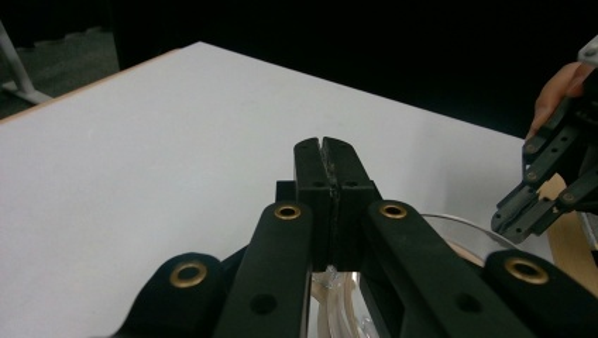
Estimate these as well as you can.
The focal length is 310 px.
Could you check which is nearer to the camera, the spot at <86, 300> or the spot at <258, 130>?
the spot at <86, 300>
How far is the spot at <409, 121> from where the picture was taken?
~40.6 cm
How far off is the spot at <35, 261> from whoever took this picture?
~19.6 cm
